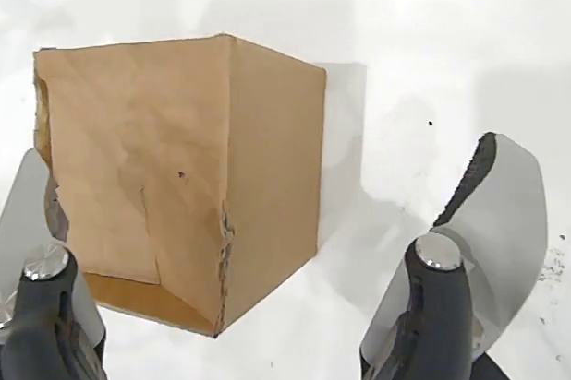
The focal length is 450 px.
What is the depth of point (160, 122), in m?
0.124
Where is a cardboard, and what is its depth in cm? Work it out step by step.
Location: (181, 153)
Endpoints: (179, 40), (183, 327)
Apparent size = sqrt((183 - 179)^2 + (327 - 40)^2) = 287 px
Physical size ≈ 7.9 cm
Depth = focal length * physical size / apparent size = 450 * 7.9 / 287 = 12.4 cm
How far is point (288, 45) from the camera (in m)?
0.193
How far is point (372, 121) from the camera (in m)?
0.177
